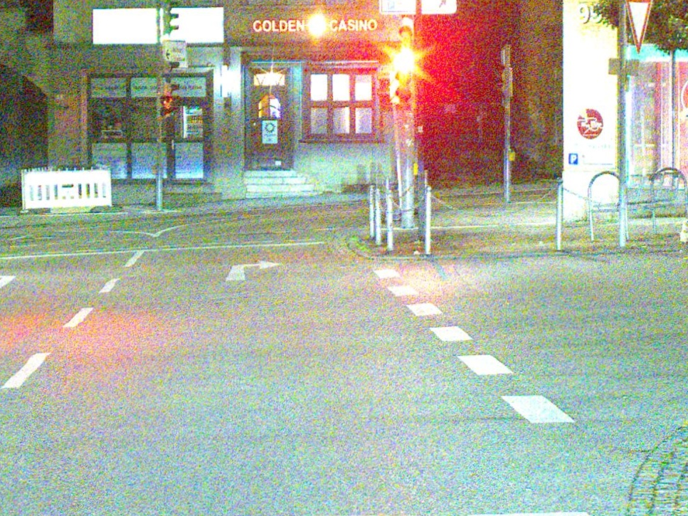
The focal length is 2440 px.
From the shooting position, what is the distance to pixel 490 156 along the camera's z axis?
70376 millimetres

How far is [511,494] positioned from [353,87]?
53.7m

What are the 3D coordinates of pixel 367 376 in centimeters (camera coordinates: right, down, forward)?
(16, 81, 1690)

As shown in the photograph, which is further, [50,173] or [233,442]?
[50,173]

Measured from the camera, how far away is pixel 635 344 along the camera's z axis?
60.9 feet

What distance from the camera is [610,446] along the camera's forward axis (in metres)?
12.7

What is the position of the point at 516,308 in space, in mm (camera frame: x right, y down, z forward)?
(1610, 469, 22894)

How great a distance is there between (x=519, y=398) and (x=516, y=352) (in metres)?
3.23

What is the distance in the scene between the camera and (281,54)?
208 feet

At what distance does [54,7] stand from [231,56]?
36.9 ft

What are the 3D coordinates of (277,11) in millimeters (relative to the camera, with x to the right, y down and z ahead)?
(-1703, -6350, 63006)

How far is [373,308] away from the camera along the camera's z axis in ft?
78.2

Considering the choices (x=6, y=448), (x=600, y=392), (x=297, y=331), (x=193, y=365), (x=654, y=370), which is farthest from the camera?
(x=297, y=331)

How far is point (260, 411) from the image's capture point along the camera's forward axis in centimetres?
1469

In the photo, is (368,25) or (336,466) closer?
(336,466)

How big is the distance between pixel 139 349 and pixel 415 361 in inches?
109

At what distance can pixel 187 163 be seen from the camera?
63.7 metres

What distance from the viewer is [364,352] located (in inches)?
740

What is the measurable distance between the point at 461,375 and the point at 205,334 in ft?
15.6

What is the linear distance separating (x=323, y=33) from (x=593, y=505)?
52777mm

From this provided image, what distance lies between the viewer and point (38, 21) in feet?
209

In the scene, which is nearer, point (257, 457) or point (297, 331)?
point (257, 457)

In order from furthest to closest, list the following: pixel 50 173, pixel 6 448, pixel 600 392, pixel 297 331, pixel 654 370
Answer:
pixel 50 173, pixel 297 331, pixel 654 370, pixel 600 392, pixel 6 448
